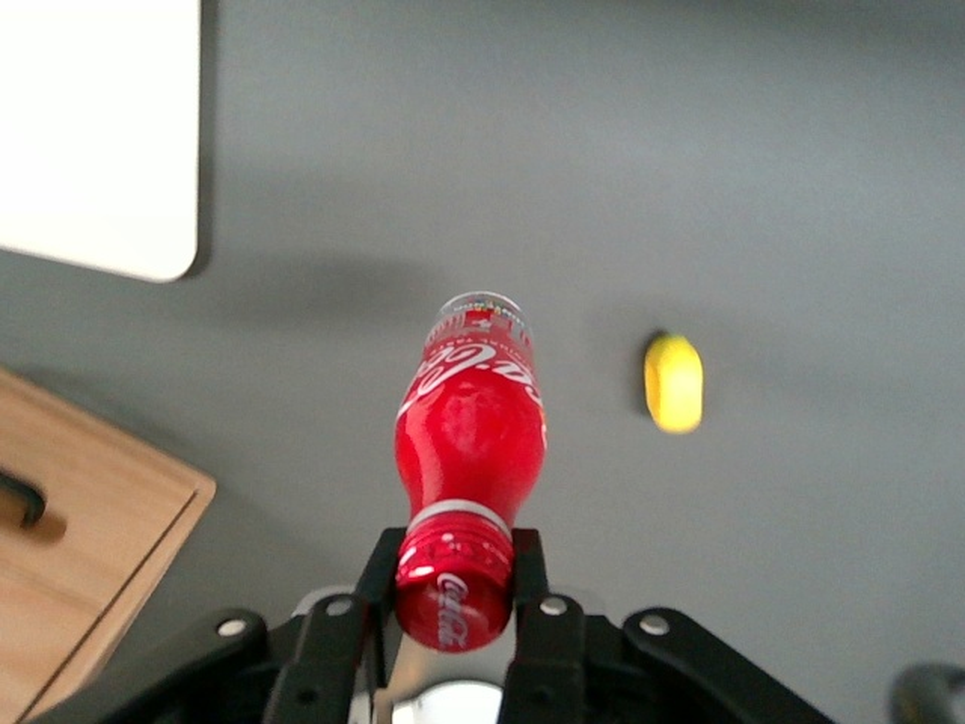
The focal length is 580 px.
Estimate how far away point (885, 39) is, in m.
0.402
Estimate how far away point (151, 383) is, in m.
0.524
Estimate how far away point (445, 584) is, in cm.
12.3
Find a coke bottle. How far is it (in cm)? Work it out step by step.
Location: (469, 427)
Opposite edges: (398, 472), (539, 472)
Size in pixels = 539 − 398 = 141 px
Real size ≈ 4.2 cm
Depth = focal length × real size / size in pixels = 580 × 4.2 / 141 = 17.3 cm
